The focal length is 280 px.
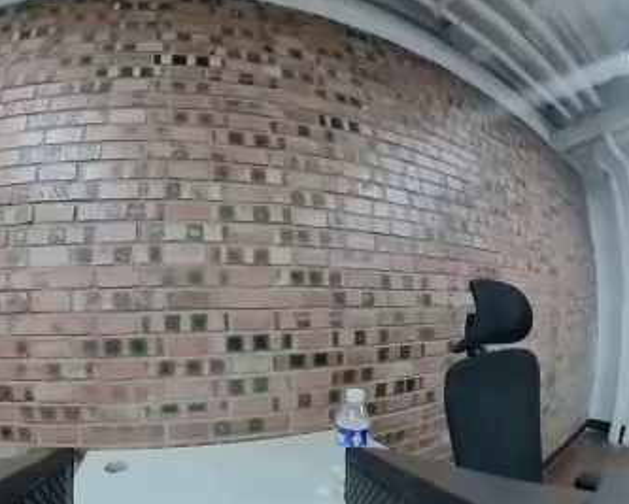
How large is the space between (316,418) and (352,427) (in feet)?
1.179

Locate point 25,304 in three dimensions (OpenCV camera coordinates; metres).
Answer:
(-0.688, 0.094, 0.448)

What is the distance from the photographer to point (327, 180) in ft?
3.106

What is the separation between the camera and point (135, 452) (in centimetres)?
49.0

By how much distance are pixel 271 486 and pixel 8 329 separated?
75.2 centimetres

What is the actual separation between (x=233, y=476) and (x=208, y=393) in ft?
0.751

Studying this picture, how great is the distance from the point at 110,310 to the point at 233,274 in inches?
13.23

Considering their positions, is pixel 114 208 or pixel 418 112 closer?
pixel 114 208

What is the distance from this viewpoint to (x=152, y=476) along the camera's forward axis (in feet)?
1.345

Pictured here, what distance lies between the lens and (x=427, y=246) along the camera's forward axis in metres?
1.116

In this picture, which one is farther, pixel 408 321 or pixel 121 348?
pixel 408 321

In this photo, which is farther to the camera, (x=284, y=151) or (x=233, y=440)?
(x=284, y=151)

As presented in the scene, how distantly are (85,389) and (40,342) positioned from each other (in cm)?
17.2

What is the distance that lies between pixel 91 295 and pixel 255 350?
0.460m

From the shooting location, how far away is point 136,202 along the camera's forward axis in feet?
2.127

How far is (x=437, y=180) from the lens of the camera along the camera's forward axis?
4.011ft

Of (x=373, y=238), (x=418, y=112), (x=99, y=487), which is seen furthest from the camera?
(x=418, y=112)

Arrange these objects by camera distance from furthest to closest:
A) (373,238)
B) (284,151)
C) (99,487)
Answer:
1. (373,238)
2. (284,151)
3. (99,487)

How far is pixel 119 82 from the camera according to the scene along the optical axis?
692 mm

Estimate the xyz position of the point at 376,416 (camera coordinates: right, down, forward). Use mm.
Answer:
(238, 527, 884)

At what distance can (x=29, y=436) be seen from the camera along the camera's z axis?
365mm

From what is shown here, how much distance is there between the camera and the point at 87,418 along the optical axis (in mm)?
464

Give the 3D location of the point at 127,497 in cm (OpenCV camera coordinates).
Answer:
(-32.0, 46.1, 32.3)
